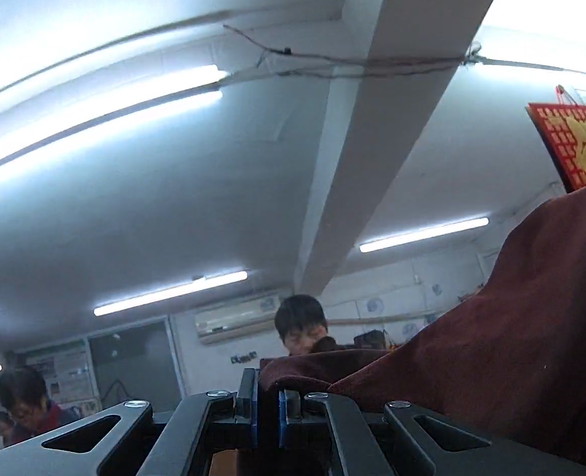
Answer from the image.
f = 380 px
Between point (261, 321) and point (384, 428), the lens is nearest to point (384, 428).
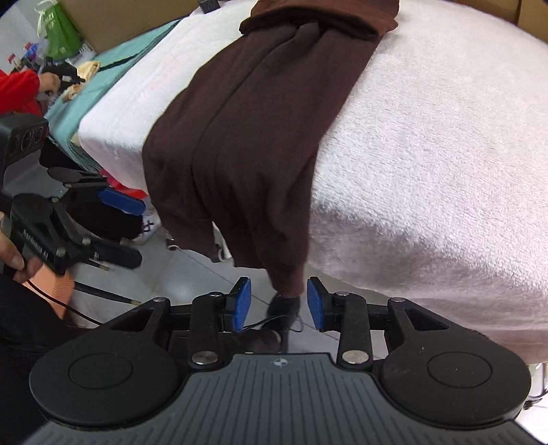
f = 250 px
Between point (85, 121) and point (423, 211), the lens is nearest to point (423, 211).
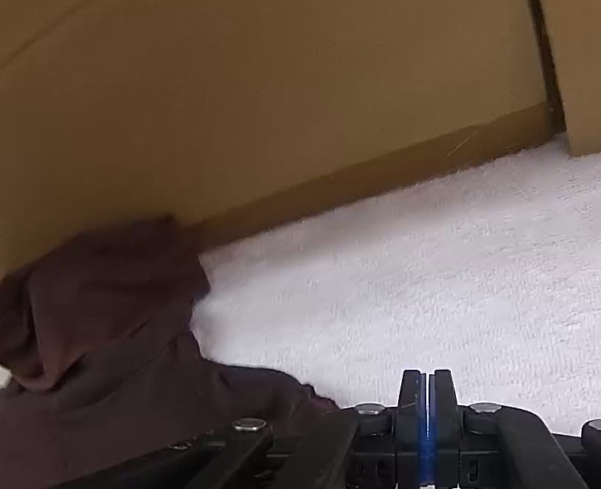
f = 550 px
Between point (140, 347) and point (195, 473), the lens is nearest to point (195, 473).
